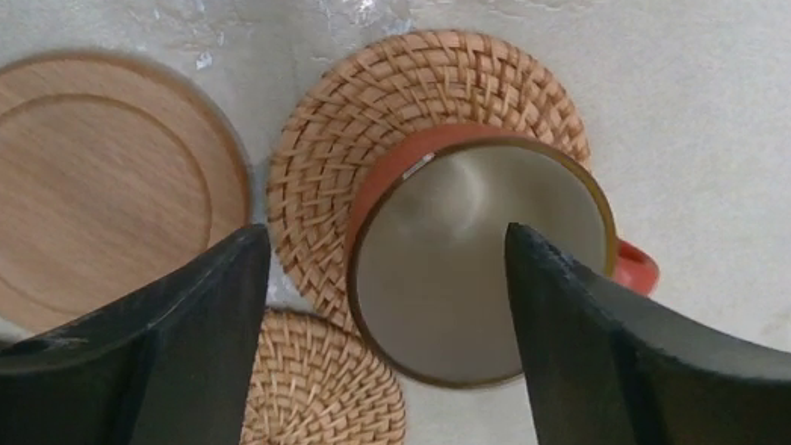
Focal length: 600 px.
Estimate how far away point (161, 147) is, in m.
0.171
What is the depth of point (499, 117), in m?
0.186
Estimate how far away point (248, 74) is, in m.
0.176
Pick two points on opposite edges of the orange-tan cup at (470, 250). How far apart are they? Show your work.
Physical size ≈ 6.2 cm
Edges: (356, 322), (590, 176)
Apparent size = sqrt((590 - 356)^2 + (322 - 176)^2) = 276 px
